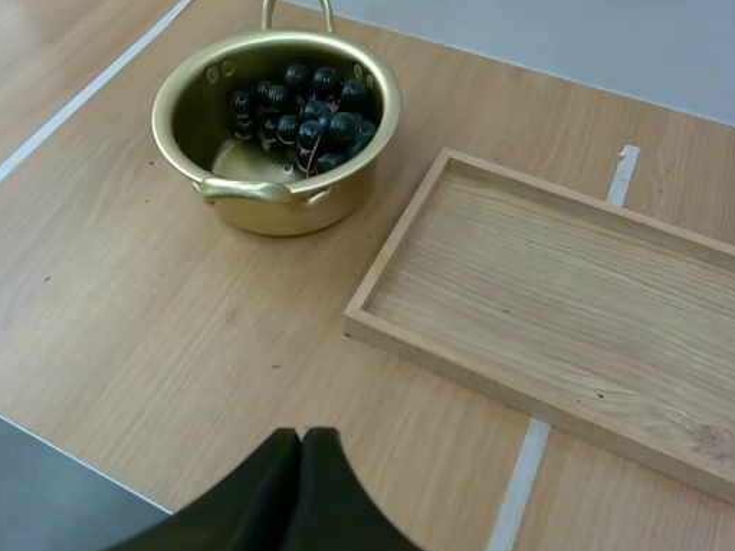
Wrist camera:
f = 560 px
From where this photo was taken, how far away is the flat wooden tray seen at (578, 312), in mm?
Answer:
358 mm
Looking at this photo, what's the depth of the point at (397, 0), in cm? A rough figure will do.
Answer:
52 cm
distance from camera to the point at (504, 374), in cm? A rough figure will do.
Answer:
32 cm
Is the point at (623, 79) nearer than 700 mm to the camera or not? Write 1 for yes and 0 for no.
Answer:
1
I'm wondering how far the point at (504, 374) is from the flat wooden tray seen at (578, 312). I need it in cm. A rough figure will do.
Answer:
8 cm
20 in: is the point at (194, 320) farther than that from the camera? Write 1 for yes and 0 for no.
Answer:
0
